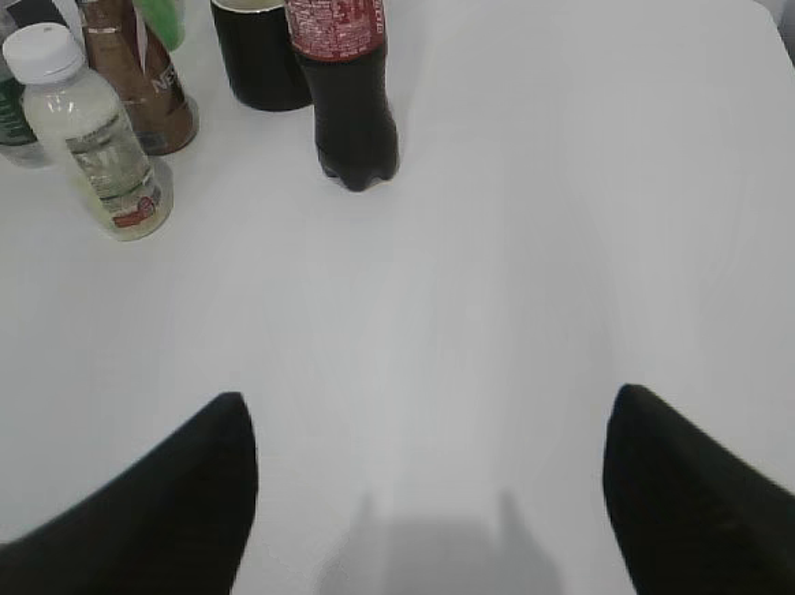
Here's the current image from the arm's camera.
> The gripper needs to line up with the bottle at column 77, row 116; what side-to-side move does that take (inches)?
Close to 8.1 inches left.
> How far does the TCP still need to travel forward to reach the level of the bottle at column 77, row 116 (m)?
0.315 meters along the approach axis.
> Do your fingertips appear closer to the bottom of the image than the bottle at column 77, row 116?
Yes.
